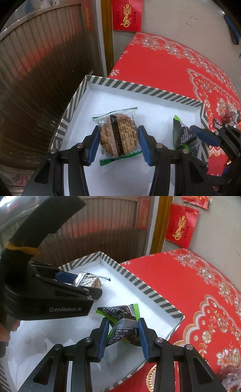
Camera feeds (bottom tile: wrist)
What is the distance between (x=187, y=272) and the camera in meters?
0.266

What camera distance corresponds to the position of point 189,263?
318 millimetres

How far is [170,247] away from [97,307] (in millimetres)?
611

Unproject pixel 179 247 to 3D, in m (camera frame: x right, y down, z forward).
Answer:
(0.349, -0.280, 0.485)

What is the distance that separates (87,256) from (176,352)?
9.18 inches

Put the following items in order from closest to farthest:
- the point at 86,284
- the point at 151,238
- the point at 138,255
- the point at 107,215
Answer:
the point at 86,284
the point at 107,215
the point at 151,238
the point at 138,255

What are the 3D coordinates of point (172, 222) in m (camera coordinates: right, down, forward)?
(0.303, -0.433, 0.443)

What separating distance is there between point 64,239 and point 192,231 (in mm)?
605

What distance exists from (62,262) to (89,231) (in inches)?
6.48

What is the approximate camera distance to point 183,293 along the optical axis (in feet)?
0.668

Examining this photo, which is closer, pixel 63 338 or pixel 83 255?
pixel 63 338

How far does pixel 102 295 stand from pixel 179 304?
0.507ft

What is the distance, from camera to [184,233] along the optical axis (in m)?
0.410

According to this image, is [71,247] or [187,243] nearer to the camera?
[71,247]

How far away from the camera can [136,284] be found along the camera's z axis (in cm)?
17.2

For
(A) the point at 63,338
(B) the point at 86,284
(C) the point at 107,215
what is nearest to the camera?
(A) the point at 63,338

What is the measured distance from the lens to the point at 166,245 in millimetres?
566

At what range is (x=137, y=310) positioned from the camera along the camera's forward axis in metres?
0.125

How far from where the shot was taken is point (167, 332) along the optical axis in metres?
0.138

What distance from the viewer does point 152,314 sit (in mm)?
160

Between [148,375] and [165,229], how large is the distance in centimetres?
68.3

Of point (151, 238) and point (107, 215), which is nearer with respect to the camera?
point (107, 215)

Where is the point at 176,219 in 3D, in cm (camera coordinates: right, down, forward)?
(31.8, -43.3, 41.3)
